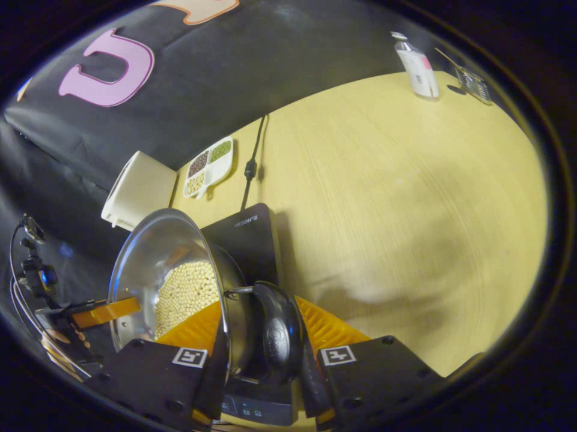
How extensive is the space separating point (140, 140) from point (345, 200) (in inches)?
21.95

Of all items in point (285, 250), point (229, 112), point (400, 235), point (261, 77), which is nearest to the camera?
point (400, 235)

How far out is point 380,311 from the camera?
13.5cm

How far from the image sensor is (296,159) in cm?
25.9

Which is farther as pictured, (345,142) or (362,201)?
(345,142)

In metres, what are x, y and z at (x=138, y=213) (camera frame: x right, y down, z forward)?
(-0.343, -0.010, 0.346)

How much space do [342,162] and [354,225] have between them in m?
0.092

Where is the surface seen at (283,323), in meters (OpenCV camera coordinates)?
(0.000, 0.062, 0.084)

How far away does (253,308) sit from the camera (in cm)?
11.3

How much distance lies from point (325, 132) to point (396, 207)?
0.532 feet

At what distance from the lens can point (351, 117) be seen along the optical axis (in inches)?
9.72

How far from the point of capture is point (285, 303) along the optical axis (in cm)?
9.2

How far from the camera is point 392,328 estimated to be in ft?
0.399

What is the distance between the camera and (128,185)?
1.090ft

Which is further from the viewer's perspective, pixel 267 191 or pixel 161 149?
pixel 161 149

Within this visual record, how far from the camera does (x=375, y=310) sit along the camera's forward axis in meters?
0.137

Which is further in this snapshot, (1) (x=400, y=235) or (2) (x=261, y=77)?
(2) (x=261, y=77)

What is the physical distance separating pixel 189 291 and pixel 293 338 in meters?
0.169

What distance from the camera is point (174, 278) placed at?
8.37 inches

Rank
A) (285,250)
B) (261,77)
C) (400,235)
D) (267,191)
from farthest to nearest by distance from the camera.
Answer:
(261,77)
(267,191)
(285,250)
(400,235)

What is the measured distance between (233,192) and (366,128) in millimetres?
229

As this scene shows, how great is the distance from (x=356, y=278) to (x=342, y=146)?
180 mm

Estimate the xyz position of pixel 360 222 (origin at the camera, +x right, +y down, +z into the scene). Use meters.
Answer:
(0.072, 0.007, 0.182)
